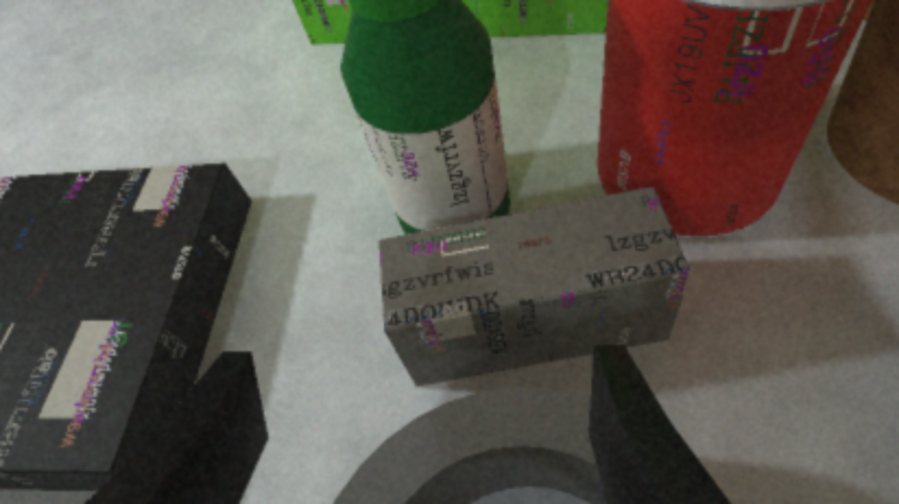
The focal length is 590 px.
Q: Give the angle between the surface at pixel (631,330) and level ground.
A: 90°
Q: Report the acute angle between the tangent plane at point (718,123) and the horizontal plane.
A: 90°
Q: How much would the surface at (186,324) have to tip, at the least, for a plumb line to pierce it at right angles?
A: 90°
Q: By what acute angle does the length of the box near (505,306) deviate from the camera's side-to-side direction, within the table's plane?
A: 7°
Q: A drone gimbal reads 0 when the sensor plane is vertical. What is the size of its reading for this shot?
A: 56°
